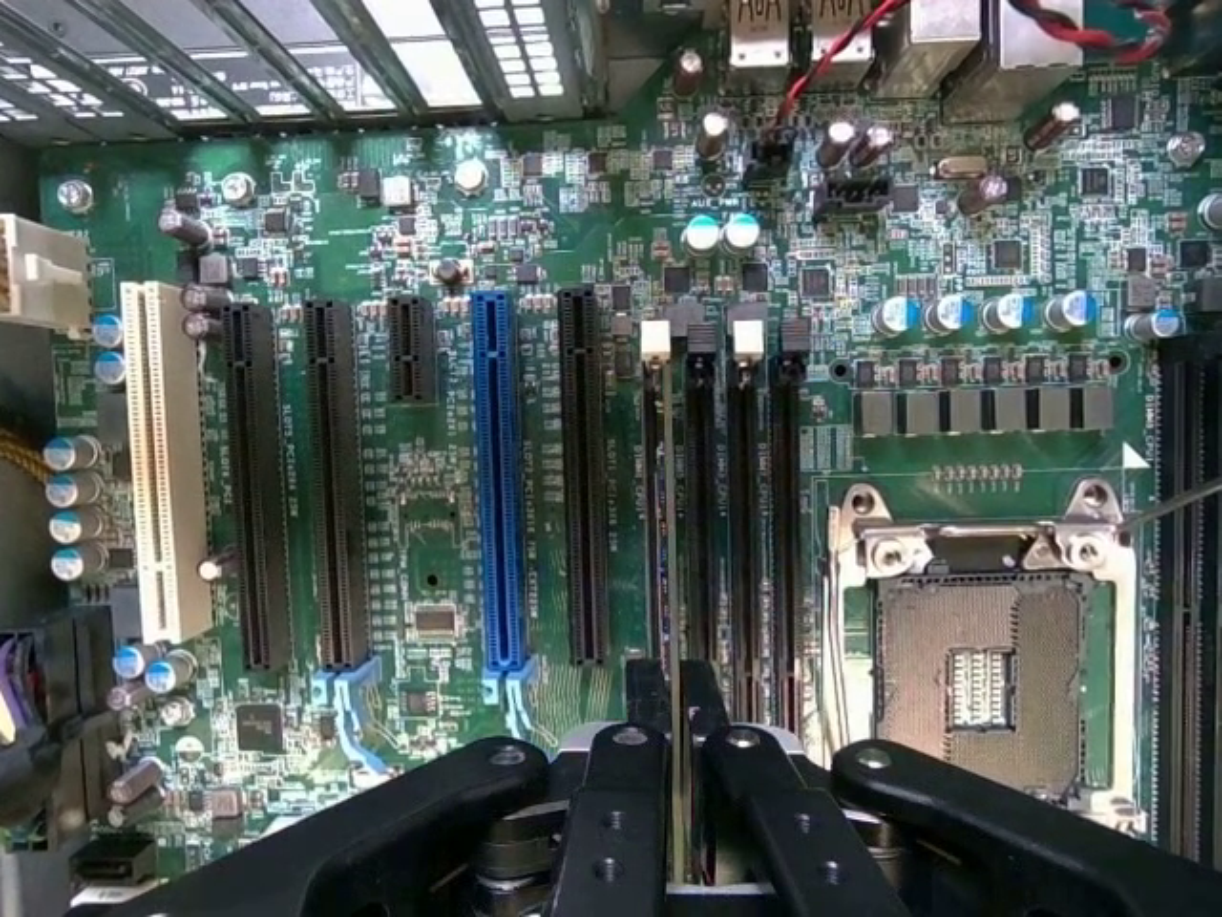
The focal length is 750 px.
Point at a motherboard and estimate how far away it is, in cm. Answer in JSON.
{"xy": [455, 421], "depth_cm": 18.7}
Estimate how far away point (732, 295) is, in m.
0.183
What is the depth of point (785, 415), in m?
0.180
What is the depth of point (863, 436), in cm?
18.3
